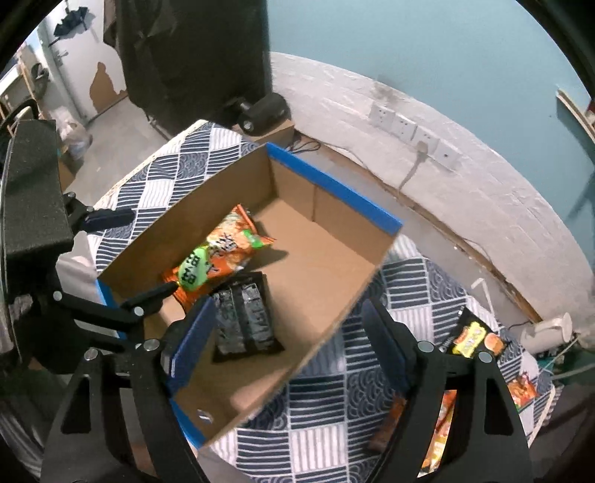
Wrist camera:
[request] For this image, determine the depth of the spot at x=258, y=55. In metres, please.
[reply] The spot at x=258, y=55 is at a depth of 0.722 metres.
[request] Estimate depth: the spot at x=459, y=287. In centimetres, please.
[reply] The z-distance from the camera to the spot at x=459, y=287 is 28.5 centimetres.
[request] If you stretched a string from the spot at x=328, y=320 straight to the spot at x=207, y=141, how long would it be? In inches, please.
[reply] A string stretched from the spot at x=328, y=320 to the spot at x=207, y=141 would measure 17.7 inches.
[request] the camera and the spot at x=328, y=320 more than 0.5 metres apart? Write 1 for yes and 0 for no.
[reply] 0
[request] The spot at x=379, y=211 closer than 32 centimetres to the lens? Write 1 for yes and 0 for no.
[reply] 1
